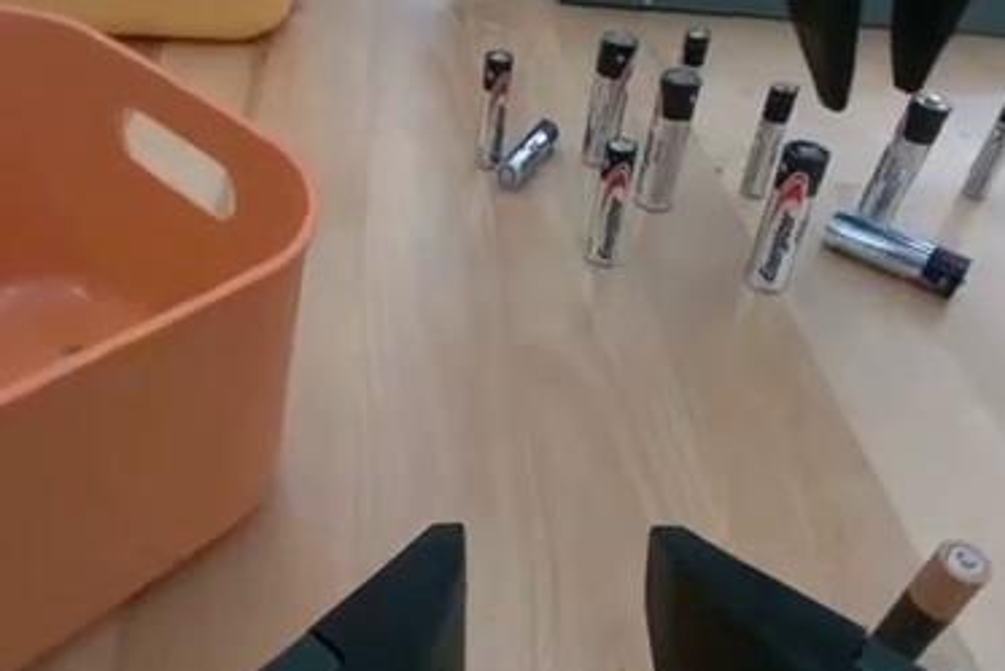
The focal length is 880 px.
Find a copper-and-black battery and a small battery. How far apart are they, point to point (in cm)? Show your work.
Copper-and-black battery: at (502, 63), depth ≈ 31.3 cm
Small battery: at (680, 84), depth ≈ 29.8 cm
Difference across the image ≈ 6.2 cm
Depth difference = 31.3 - 29.8 = 1.5 cm
Distance = √(difference across the image² + depth difference²) = √(6.2² + 1.5²) = 6.4 cm
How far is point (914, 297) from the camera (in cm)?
30.3
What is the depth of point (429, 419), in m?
0.24
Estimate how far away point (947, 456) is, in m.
0.25
